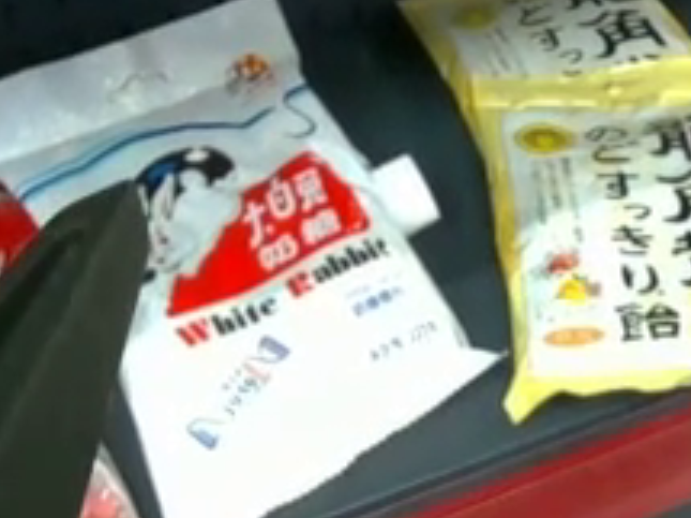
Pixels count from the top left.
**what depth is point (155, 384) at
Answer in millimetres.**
395 millimetres

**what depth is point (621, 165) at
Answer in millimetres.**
455 millimetres

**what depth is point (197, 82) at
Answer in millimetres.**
476 millimetres

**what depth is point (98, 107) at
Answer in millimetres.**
464 millimetres

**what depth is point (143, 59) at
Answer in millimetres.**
470 millimetres

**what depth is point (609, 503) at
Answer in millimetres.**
404 millimetres

